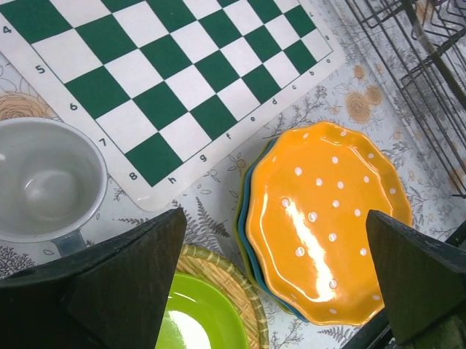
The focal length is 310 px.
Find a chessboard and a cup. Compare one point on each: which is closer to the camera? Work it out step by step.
Chessboard: pixel (167, 74), depth ~ 30.3 cm
Cup: pixel (36, 167), depth ~ 23.6 cm
Comparison: 23.6 < 30.3
Closer: cup
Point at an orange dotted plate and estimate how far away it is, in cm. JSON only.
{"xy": [326, 178], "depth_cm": 32.1}
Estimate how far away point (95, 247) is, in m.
0.10
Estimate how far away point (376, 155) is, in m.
0.35
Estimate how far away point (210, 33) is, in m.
0.34
